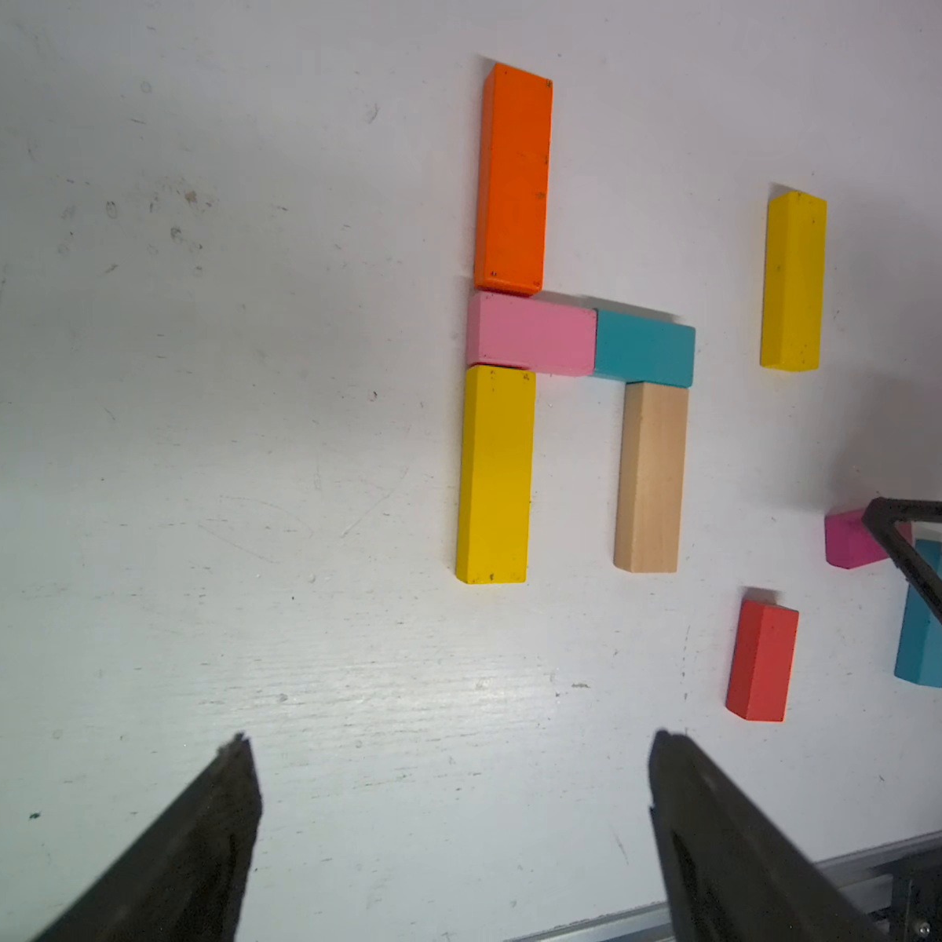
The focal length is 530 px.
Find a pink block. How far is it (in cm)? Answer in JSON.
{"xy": [531, 335], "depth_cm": 23.2}
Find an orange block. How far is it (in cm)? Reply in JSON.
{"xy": [516, 93], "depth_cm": 22.9}
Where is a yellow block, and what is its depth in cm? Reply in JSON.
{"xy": [500, 390], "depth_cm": 22.9}
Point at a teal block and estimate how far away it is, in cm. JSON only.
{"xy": [647, 351], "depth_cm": 25.5}
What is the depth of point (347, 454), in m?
0.221
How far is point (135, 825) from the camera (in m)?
0.200
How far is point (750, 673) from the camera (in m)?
0.290
